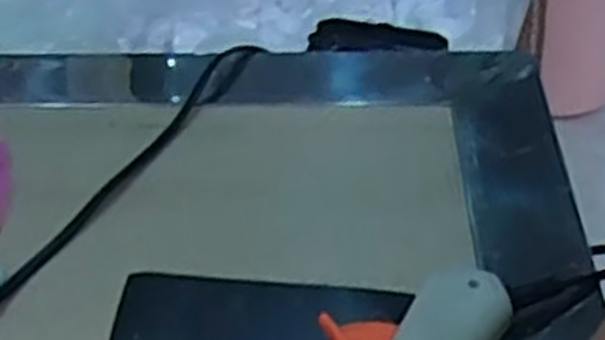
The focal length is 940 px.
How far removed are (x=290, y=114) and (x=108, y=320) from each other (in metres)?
0.159

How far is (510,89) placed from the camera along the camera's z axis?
1.686 feet

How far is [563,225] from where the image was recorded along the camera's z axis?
17.08 inches

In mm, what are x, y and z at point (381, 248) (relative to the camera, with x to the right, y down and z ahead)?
(35, 35, 428)

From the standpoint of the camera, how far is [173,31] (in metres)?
0.792

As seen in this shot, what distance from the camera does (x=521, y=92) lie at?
51.1 cm

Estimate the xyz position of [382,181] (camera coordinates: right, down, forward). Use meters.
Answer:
(0.038, 0.006, 0.466)

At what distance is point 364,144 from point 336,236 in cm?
6.7

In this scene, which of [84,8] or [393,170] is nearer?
[393,170]

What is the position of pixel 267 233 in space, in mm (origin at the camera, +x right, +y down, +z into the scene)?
(-16, 29, 430)

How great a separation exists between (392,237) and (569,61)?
3.424ft

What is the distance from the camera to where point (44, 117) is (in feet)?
1.611

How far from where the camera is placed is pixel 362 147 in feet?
1.585

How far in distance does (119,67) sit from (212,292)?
17.4 centimetres

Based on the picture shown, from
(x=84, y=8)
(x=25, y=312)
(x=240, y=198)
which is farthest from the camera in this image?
(x=84, y=8)

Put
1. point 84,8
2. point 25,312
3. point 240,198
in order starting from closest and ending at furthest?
point 25,312 → point 240,198 → point 84,8

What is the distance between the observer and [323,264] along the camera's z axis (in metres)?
0.418

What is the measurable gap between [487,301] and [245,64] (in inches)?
8.29

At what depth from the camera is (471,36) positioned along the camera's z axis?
77.4cm

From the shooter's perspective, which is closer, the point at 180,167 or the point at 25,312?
the point at 25,312

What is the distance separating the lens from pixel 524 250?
1.367 feet

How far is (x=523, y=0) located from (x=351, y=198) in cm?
39.8

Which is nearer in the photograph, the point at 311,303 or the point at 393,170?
the point at 311,303
